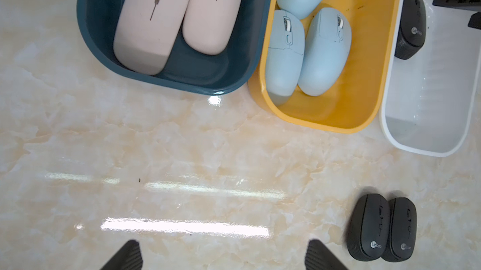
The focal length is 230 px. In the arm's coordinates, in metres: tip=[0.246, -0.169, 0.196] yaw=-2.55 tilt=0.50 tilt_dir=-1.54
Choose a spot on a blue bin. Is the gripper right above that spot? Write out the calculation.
Blue bin: at (200, 73)
Going straight down, the gripper lands at: (182, 163)
Offset right in the image ≈ 0.021 m
Offset up in the image ≈ 0.104 m
Image right, in the arm's axes = (cos(yaw), sin(yaw)) = (cos(-2.55), sin(-2.55)) = (-0.830, -0.558)
Image up, in the arm's axes = (-sin(yaw), cos(yaw)) = (0.558, -0.830)
Move = offset right · image right + offset up · image up = 0.021 · (-0.830, -0.558) + 0.104 · (0.558, -0.830) = (0.041, -0.098) m
New position = tip + move = (0.246, -0.169) + (0.041, -0.098) = (0.287, -0.267) m
Distance to move = √(0.041² + (-0.098)²) = 0.106 m
Lined up (within 0.02 m)? 0.106 ≥ 0.02, so no
